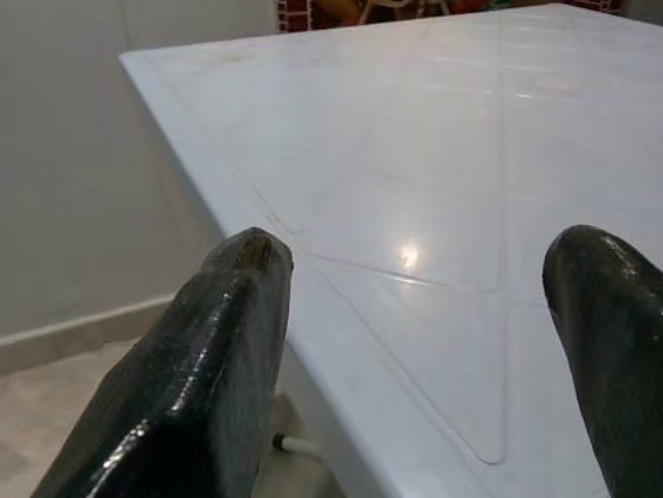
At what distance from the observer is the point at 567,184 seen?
0.35 m

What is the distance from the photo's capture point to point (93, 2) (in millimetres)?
1028

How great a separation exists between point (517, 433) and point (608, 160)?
10.30 inches

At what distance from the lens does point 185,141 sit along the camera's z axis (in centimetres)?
44.0

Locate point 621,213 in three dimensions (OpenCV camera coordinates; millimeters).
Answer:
(168, -20, 314)

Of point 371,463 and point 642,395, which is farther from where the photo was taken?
point 371,463

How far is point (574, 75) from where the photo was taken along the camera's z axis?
57.0cm

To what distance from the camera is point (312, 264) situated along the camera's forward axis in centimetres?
28.4

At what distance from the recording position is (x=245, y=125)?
46.6 cm

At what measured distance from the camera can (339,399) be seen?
0.21 m

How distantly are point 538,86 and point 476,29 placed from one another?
0.31 meters

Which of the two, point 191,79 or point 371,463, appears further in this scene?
point 191,79

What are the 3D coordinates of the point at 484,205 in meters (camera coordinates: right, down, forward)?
(0.091, -0.026, 0.328)

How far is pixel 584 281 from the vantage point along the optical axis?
8.7cm

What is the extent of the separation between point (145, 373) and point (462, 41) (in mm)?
764

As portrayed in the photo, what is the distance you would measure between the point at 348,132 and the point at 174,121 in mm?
152

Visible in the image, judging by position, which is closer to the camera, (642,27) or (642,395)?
(642,395)

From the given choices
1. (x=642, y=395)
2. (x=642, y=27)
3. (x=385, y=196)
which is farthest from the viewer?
(x=642, y=27)

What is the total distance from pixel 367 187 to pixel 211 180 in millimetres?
104

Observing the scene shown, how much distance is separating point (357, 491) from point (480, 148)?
281 millimetres

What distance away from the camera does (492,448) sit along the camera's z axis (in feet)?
0.60

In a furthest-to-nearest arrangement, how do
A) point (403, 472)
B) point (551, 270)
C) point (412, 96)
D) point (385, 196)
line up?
1. point (412, 96)
2. point (385, 196)
3. point (403, 472)
4. point (551, 270)

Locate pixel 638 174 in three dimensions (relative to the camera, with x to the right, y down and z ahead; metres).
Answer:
(0.204, -0.050, 0.359)
